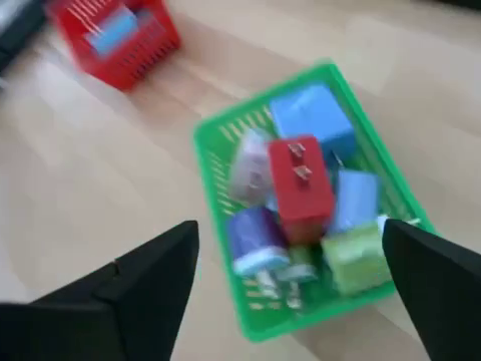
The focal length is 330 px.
Input: Is the red basket at <119, 68> less than 40 cm away from the gripper tips or not? True or false?
Output: true
Input: Determine the axial distance between the fingertips and the green plug block at <353, 250>.
Output: Depth-wise, along the approach, the green plug block at <353, 250> lies in front of the fingers by 3.7 cm.
Input: Give the along-axis distance from the fingertip plane to the green basket at <269, 320>.
Output: Projected onto the approach axis, the distance from the fingertips to the green basket at <269, 320> comes to 4.5 cm.
